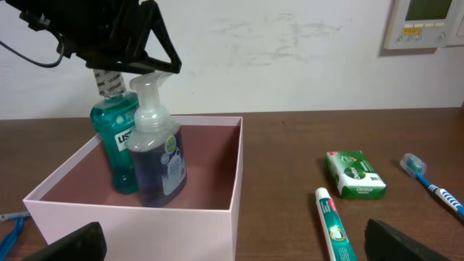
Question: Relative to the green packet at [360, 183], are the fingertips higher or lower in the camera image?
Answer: Lower

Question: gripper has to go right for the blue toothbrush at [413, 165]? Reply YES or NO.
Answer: YES

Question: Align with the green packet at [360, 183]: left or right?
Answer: Right

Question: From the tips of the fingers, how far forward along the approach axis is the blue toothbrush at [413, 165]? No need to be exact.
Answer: 27 cm

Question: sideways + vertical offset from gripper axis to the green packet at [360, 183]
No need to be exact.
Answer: 17 cm right, 12 cm down

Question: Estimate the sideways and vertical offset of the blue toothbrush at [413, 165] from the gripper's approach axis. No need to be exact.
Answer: 28 cm right, 12 cm down

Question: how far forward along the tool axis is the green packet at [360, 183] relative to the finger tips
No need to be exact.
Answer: 22 cm

